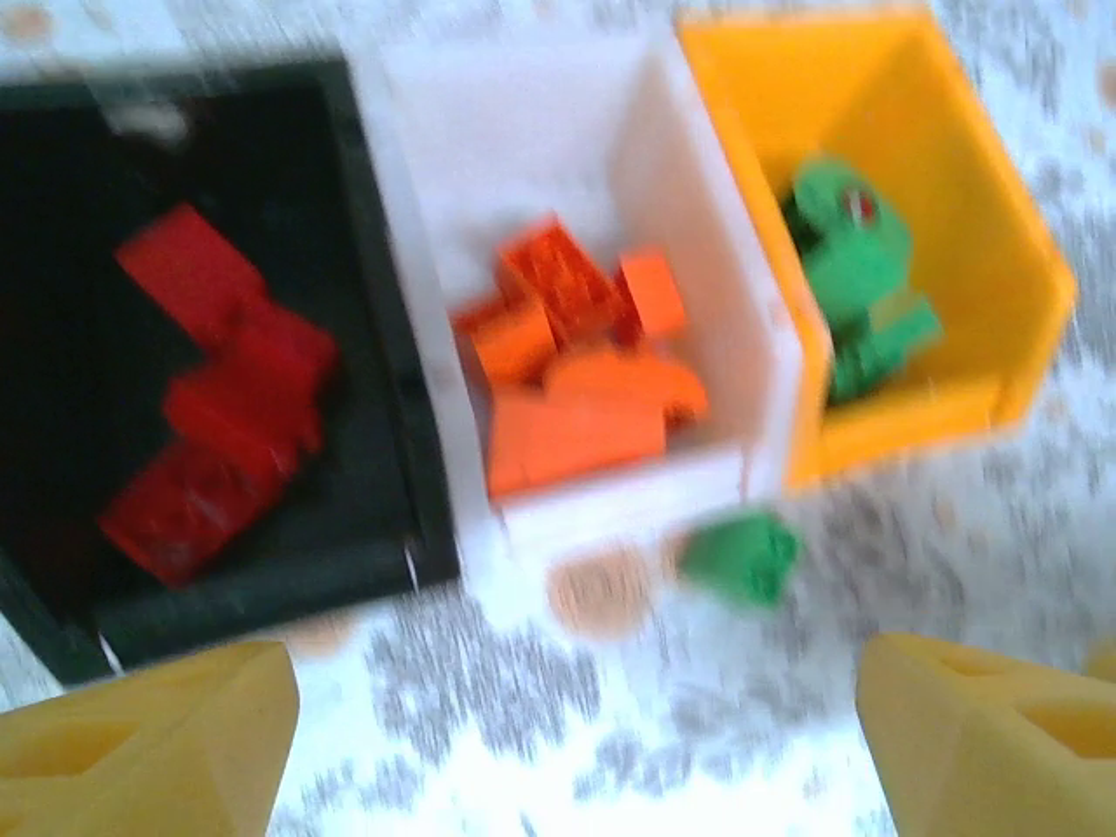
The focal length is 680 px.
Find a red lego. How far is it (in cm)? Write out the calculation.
Pixel: (192, 501)
Endpoints: (152, 464), (227, 539)
Size in pixels = sqrt((227 - 152)**2 + (539 - 464)**2) = 106 px
Actual size ~ 3.6 cm
Distance from the camera = focal length * actual size / size in pixels = 680 * 3.6 / 106 = 23.1 cm
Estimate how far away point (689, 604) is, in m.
0.27
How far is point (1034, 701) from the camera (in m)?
0.07
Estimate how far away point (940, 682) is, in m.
0.07
